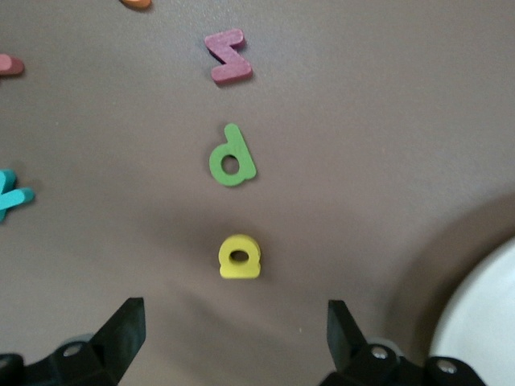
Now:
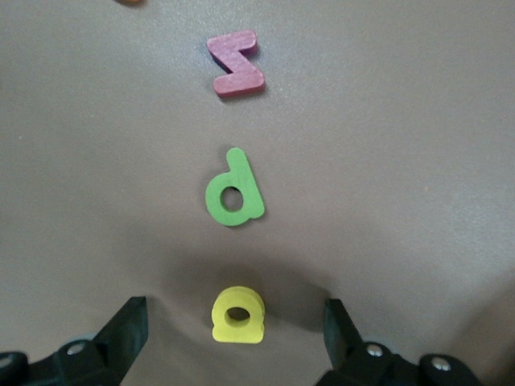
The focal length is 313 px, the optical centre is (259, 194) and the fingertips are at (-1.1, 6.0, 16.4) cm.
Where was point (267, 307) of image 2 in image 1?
[262, 248]
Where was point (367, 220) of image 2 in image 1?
[338, 177]
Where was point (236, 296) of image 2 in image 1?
[237, 242]
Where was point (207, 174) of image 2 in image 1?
[209, 146]
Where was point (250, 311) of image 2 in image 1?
[249, 253]
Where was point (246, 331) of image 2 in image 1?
[246, 269]
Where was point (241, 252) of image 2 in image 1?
[240, 207]
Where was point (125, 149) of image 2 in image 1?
[142, 129]
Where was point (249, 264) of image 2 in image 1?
[247, 215]
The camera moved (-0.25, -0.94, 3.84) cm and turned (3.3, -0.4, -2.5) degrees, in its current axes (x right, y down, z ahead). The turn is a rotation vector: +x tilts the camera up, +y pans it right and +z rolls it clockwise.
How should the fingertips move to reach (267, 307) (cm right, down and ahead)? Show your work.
Same point in image 1: (262, 248)
Lens distortion: small
Corrected for the turn = (262, 248) rotated by (-3.3, 0.4, 2.5) degrees = (261, 267)
Parallax in y = 267 - 307 = -40 px
Pixels from centre = 267 - 194 = 73 px
Depth = (focal length × move down - pixels from centre × move ahead) / parallax = (313 × (-0.94) - 73 × 3.84) / (-40) = (-294.22 - 280.32) / (-40) = -574.54 / (-40) = 14.4 cm
Right of the camera = (x - centre x) × depth / focal length = (267 - 259) × 14.4 / 313 = 0.4 cm
Down from the camera = (y - centre y) × depth / focal length = (307 - 194) × 14.4 / 313 = 5.2 cm
From the fingertips = (right, down, depth) - fingertips = (0.4, 5.2, 14.4) - (-1.1, 6.0, 16.4) = (1.5, -0.8, -2.0) cm
Between the fingers? yes
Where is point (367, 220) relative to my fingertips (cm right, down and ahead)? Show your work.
Same point in image 1: (338, 177)
Lens distortion: small
Corrected for the turn = (338, 177) rotated by (-3.3, 0.4, 2.5) degrees = (341, 199)
Parallax in x = 341 - 367 = -26 px
Pixels from centre = 341 - 259 = 82 px
Depth = (focal length × move right - pixels from centre × move ahead) / parallax = (313 × (-0.25) - 82 × 3.84) / (-26) = (-78.25 - 314.88) / (-26) = -393.13 / (-26) = 15.1 cm
Right of the camera = (x - centre x) × depth / focal length = (367 - 259) × 15.1 / 313 = 5.2 cm
Down from the camera = (y - centre y) × depth / focal length = (220 - 194) × 15.1 / 313 = 1.3 cm
From the fingertips = (right, down, depth) - fingertips = (5.2, 1.3, 15.1) - (-1.1, 6.0, 16.4) = (6.3, -4.7, -1.3) cm
Between the fingers? no
